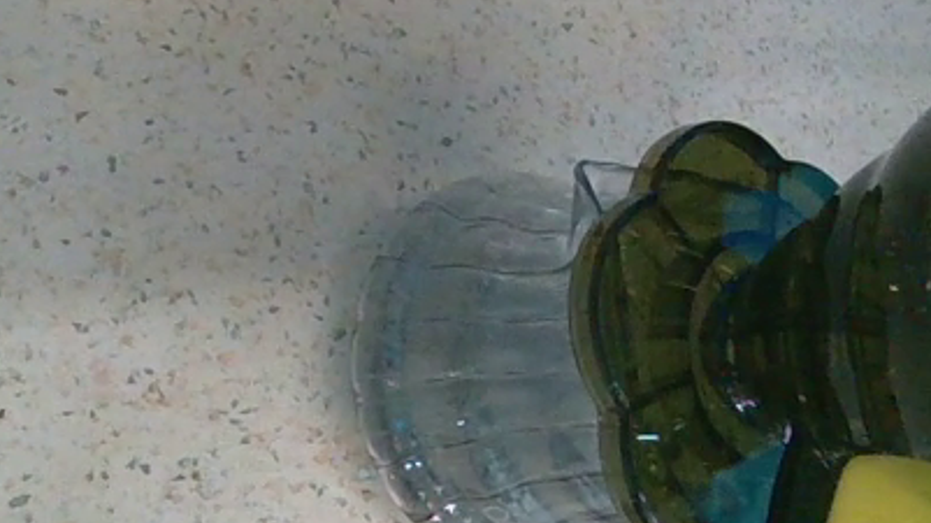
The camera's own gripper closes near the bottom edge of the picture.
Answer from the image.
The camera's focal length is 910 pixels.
How far sideways must you move the gripper to be aligned with the green dripper seen at (927, 312) (centimetres)? Answer: right by 6.9
by how far is the green dripper seen at (927, 312) above or below the gripper axis in the wrist cam image
In centimetres, please. Answer: up by 0.5
Along the direction of approach, how far does the green dripper seen at (927, 312) lie ahead of the tips (centimetres)? Answer: 2.7
